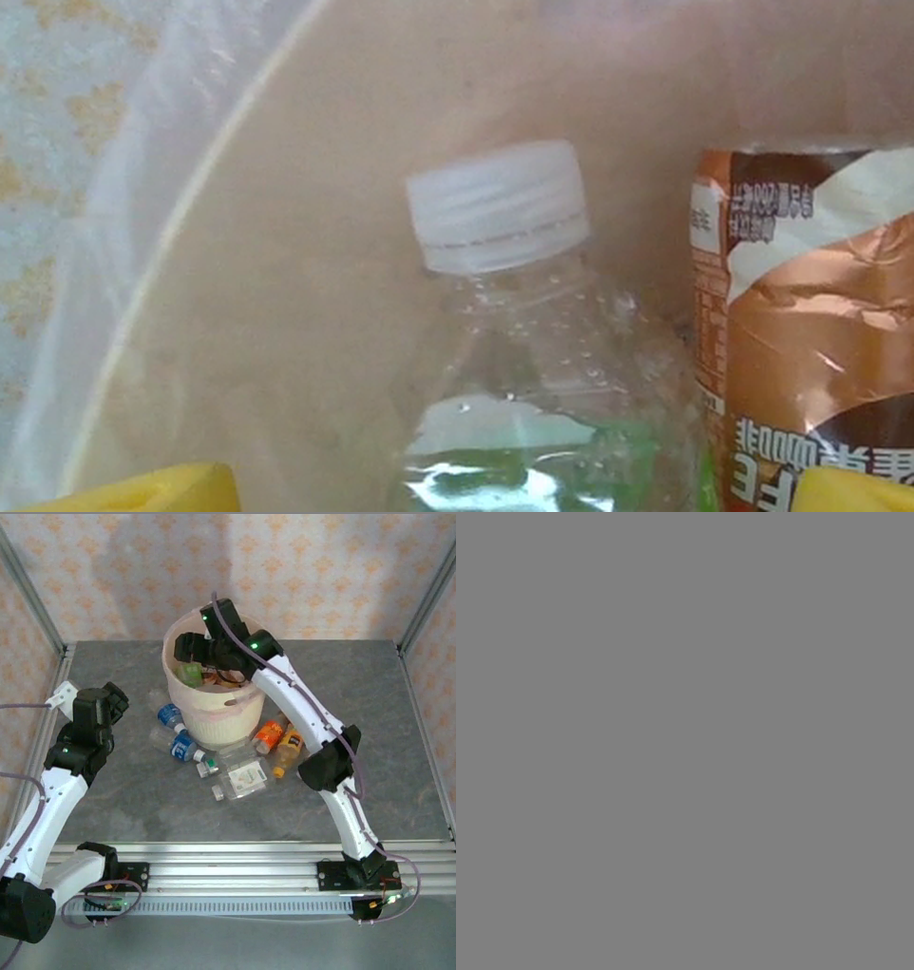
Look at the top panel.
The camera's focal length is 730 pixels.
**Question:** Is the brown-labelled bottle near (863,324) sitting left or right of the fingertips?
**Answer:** That's right.

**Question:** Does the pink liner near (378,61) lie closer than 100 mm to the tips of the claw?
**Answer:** yes

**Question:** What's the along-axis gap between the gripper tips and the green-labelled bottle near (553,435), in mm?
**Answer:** About 26 mm.

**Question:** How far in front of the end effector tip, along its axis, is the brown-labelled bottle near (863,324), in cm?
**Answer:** The brown-labelled bottle near (863,324): 4.0 cm.

